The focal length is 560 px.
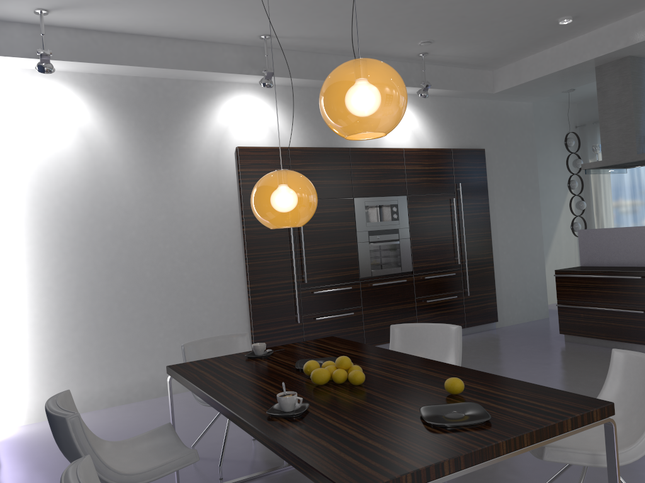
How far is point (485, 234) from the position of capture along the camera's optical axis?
25.1ft

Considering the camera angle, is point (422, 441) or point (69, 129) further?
point (69, 129)

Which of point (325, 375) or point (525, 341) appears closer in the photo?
point (325, 375)

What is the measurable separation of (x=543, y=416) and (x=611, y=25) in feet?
18.1

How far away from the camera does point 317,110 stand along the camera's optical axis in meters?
6.51

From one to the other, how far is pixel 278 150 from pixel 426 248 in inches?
92.1

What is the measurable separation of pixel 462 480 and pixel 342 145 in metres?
4.31

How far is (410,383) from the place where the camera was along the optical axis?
2.48 meters

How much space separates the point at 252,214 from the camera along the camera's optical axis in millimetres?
6016

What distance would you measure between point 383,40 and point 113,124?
2911 millimetres

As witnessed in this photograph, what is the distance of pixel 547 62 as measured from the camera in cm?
672

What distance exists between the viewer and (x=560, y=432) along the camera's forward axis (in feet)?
6.14

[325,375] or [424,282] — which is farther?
[424,282]

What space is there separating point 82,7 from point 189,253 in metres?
2.42

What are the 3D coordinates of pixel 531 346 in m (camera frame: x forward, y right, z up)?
(6.50, 2.43, -1.22)

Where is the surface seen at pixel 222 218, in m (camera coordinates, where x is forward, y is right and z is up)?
(5.92, -1.06, 0.24)

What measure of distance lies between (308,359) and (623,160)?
5037 millimetres

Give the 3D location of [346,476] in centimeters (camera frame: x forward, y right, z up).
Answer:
(157, 7, -66)

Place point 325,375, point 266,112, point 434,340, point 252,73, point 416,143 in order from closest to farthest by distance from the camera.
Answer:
1. point 325,375
2. point 434,340
3. point 252,73
4. point 266,112
5. point 416,143

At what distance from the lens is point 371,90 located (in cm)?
209

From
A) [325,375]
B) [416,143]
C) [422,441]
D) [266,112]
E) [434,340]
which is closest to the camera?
[422,441]

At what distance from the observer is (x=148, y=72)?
17.8ft

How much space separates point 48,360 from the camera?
5.08 m
